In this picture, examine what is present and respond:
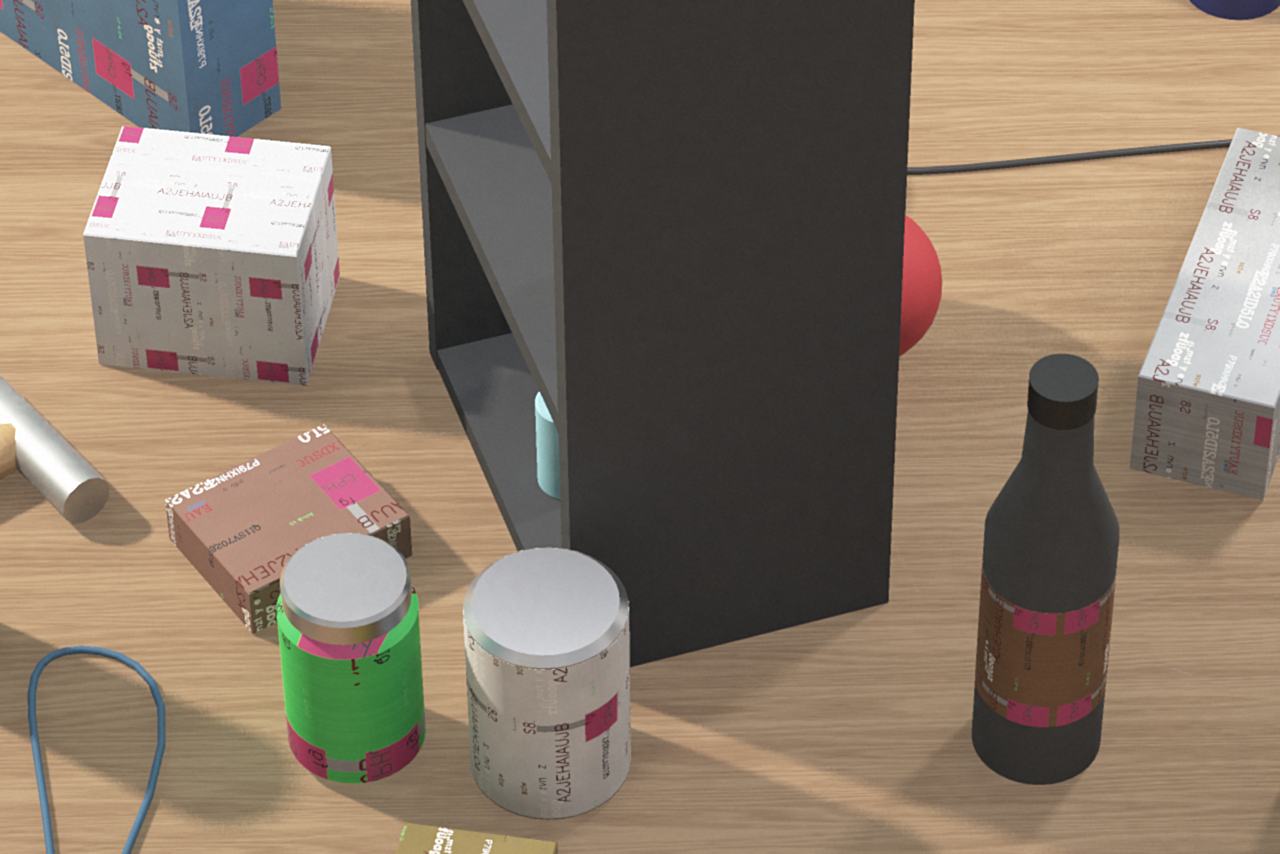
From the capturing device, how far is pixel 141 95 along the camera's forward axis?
245.9cm

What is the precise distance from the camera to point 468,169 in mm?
2207

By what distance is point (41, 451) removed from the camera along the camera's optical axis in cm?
226.9

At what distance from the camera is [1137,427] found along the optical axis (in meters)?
2.27

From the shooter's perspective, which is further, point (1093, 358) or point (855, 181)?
point (1093, 358)

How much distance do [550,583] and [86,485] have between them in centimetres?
28.7

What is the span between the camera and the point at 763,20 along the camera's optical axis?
194.9 cm

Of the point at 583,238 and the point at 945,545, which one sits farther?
the point at 945,545

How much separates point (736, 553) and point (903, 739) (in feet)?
0.38

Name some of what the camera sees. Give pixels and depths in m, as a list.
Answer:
- bottle [1047, 590]: 2.054 m
- box [1220, 339]: 2.263 m

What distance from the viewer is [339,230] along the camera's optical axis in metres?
2.42

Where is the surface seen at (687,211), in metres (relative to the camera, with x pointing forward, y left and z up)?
(2.010, -0.020, 0.093)

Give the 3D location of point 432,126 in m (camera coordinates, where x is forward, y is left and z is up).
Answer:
(2.230, 0.099, 0.144)

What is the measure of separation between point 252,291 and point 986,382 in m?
0.37

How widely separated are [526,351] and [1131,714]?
0.33 m

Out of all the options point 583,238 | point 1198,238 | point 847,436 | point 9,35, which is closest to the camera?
point 583,238

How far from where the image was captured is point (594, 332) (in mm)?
2041

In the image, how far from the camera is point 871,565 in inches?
86.82
